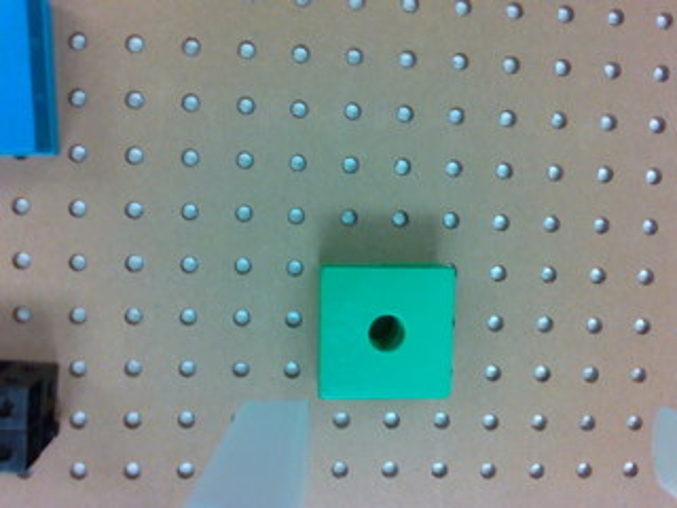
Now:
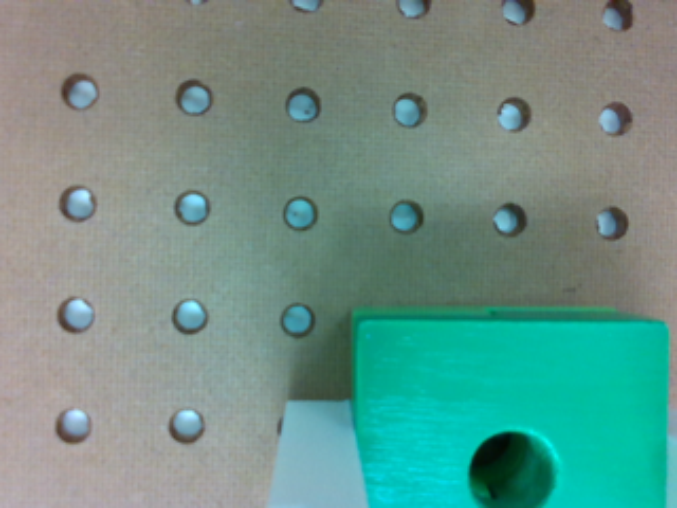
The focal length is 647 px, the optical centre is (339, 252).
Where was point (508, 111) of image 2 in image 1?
[400, 164]
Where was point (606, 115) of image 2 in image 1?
[450, 165]
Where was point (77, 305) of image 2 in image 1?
[189, 260]
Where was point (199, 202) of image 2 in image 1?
[247, 210]
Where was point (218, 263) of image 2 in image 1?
[256, 240]
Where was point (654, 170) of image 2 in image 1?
[473, 194]
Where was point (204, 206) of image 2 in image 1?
[249, 212]
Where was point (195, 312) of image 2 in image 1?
[245, 263]
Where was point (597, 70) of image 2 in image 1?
[445, 144]
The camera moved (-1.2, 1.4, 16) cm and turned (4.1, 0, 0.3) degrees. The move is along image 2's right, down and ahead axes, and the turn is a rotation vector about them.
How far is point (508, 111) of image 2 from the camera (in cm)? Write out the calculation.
Same point in image 1: (400, 164)
Lens distortion: small
Without the rotation = (400, 164) rotated by (-4.1, 0, -0.3) degrees = (399, 210)
Disparity in x = 399 − 508 = -109 px
Pixels from centre = 399 − 339 = 60 px
Depth = (focal length × move right − pixels from centre × move ahead) / disparity = (647 × (-1.2) − 60 × 16) / (-109) = (-776.4 − 960) / (-109) = -1736.4 / (-109) = 15.9 cm
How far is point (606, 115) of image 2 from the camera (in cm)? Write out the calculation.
Same point in image 1: (450, 165)
Lens distortion: small
Without the rotation = (450, 165) rotated by (-4.1, 0, -0.3) degrees = (449, 211)
Disparity in x = 449 − 606 = -157 px
Pixels from centre = 449 − 339 = 110 px
Depth = (focal length × move right − pixels from centre × move ahead) / disparity = (647 × (-1.2) − 110 × 16) / (-157) = (-776.4 − 1760) / (-157) = -2536.4 / (-157) = 16.2 cm
